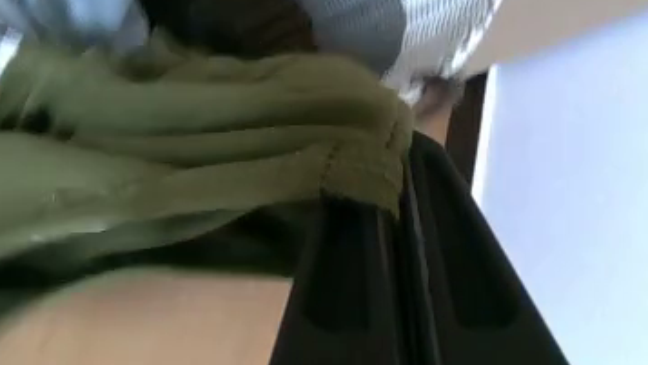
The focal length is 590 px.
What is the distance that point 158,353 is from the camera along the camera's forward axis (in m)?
0.824

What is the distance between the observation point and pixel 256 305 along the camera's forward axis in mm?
916

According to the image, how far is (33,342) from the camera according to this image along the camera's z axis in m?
0.741

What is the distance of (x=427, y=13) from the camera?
0.699 m
